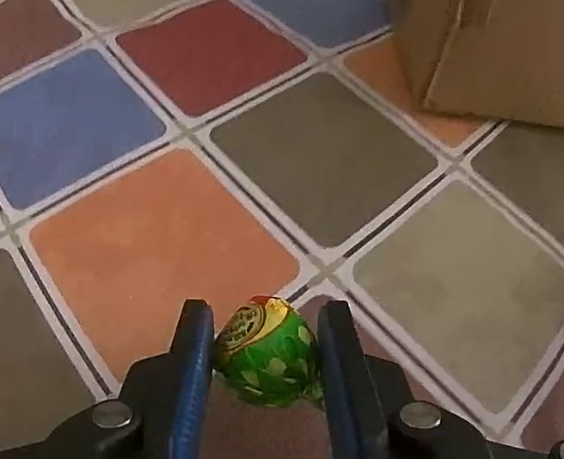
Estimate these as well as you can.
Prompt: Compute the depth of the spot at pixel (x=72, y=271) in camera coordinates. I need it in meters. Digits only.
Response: 0.155

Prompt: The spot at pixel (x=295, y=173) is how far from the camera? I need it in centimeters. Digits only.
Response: 18.8

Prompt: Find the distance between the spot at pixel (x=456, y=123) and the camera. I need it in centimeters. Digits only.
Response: 21.4

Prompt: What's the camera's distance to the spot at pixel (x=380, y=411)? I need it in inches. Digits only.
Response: 3.2

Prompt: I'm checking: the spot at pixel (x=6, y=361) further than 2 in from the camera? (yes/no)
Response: yes

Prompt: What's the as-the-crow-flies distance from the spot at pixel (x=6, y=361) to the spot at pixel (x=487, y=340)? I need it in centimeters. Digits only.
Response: 14.5

